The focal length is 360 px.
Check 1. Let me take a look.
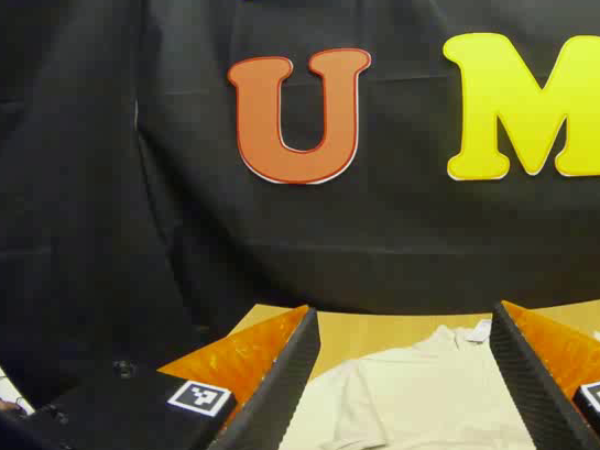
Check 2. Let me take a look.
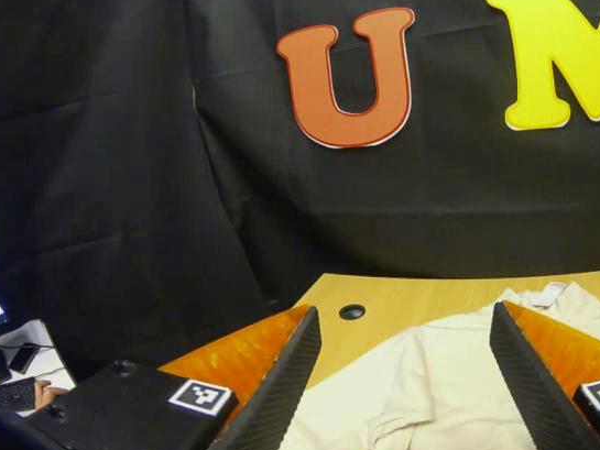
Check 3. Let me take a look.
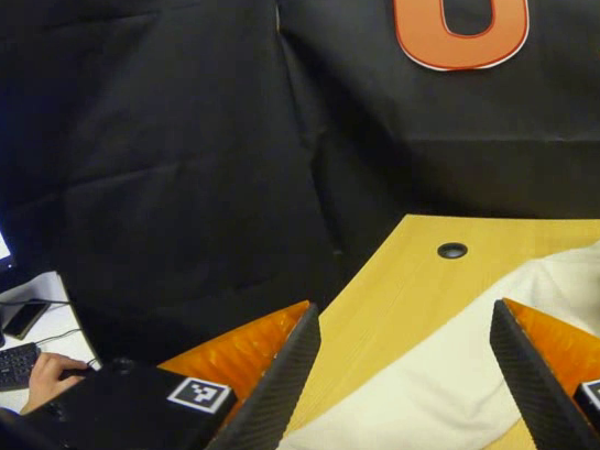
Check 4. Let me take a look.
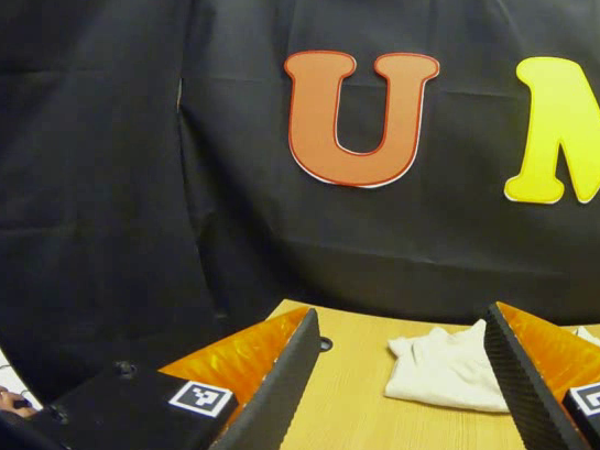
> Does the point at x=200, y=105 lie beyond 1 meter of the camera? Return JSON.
{"answer": false}
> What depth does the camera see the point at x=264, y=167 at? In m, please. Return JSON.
{"answer_m": 0.786}
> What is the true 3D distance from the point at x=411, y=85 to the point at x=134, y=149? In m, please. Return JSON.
{"answer_m": 0.635}
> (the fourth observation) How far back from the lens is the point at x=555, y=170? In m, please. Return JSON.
{"answer_m": 0.544}
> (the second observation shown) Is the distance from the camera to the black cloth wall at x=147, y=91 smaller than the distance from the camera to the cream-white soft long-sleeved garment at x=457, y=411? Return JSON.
{"answer": false}
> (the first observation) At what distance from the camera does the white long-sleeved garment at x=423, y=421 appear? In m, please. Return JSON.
{"answer_m": 0.385}
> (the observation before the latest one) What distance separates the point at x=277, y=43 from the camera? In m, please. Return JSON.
{"answer_m": 0.716}
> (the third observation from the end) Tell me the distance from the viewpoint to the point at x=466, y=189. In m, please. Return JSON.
{"answer_m": 0.565}
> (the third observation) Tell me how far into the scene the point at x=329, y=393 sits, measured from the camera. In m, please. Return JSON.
{"answer_m": 0.350}
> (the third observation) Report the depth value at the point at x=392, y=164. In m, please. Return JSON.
{"answer_m": 0.722}
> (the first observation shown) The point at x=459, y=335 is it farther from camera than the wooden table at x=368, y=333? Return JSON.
{"answer": false}
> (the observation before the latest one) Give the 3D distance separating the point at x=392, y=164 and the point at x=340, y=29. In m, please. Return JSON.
{"answer_m": 0.351}
